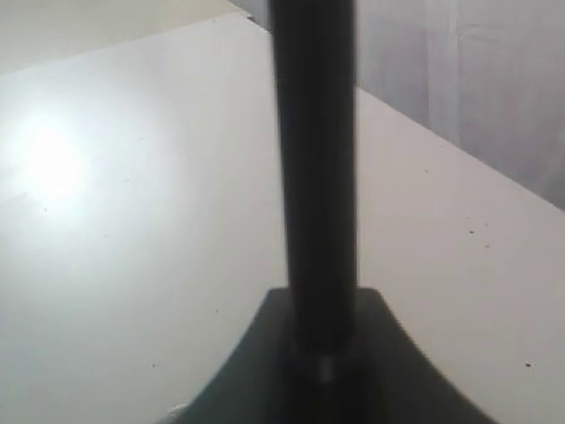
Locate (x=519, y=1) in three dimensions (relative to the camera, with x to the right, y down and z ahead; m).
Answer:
(0.233, -0.206, 0.595)

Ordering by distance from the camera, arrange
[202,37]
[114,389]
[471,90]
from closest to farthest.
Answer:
[114,389]
[471,90]
[202,37]

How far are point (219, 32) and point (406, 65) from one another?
0.327m

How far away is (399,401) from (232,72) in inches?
31.08

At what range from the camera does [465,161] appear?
0.594 metres

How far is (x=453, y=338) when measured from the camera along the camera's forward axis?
424 millimetres

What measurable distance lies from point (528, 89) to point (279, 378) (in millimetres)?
615

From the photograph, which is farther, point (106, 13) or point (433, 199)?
point (106, 13)

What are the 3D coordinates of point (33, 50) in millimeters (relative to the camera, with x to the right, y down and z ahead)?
(-392, -256, 1000)

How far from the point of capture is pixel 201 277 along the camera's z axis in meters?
0.507

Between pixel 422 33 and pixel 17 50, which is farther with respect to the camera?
pixel 17 50

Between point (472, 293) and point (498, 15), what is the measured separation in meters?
0.324

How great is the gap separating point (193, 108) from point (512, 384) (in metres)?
0.503

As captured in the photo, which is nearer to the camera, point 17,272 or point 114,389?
point 114,389

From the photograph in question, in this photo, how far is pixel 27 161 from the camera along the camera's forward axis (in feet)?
2.296

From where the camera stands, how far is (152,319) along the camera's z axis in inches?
18.73

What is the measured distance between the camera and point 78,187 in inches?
25.37

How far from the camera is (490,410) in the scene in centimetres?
37.7

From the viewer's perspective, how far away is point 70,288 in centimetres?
51.8

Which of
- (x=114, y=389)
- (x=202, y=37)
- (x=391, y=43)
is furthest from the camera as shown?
(x=202, y=37)

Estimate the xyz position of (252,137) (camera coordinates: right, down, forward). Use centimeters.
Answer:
(-3.3, -8.2, 68.3)

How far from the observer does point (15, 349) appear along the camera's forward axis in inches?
18.53

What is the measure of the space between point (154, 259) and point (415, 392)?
18.49 inches
